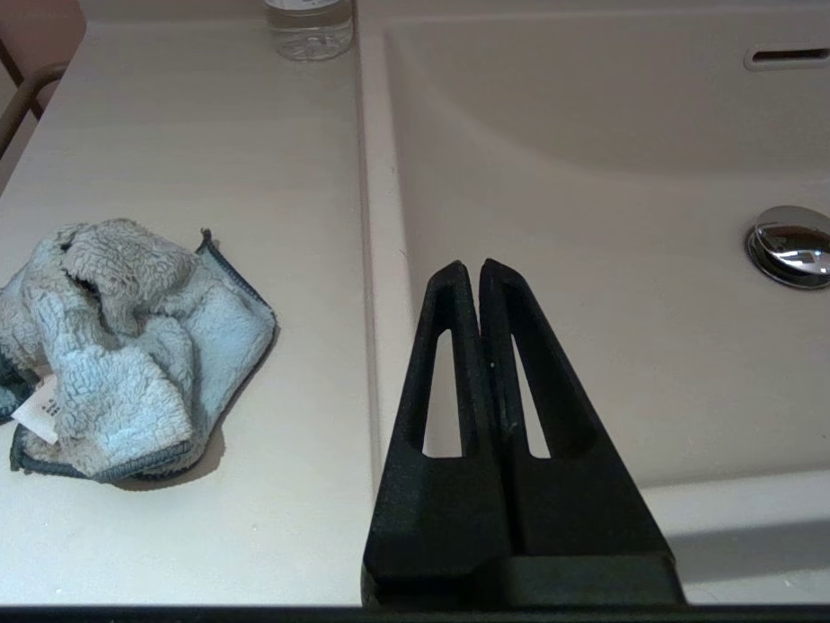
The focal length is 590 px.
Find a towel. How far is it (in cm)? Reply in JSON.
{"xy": [111, 349], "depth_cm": 24.2}
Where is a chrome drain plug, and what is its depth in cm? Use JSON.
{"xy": [800, 245], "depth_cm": 38.7}
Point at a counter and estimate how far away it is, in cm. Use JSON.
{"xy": [206, 155], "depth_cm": 39.1}
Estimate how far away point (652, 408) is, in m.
0.307
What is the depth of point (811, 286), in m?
0.366
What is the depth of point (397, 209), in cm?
27.2
